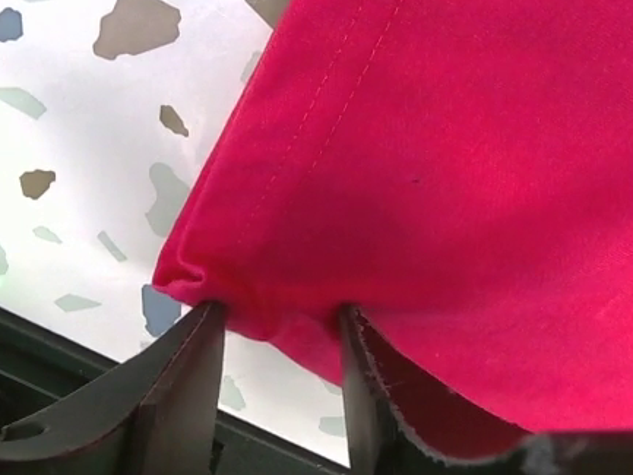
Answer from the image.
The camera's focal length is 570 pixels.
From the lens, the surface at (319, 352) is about 6.5 inches away.
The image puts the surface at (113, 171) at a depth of 5.7 inches.
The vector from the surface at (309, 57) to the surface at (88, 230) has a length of 3.2 inches.
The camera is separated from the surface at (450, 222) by 5.4 inches.
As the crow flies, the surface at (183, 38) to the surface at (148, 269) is 2.7 inches.
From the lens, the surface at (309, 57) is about 4.6 inches away.
